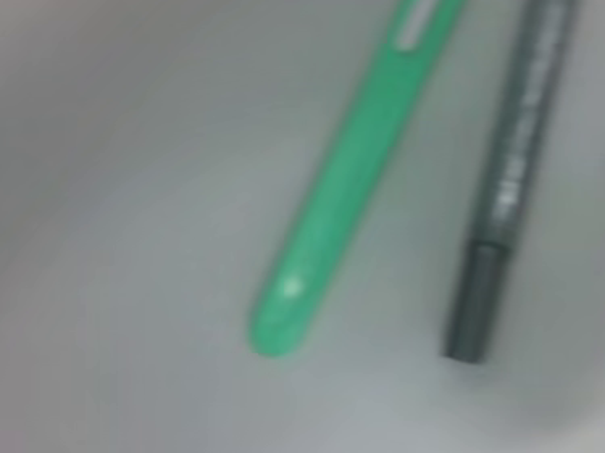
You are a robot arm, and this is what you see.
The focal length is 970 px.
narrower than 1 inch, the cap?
yes
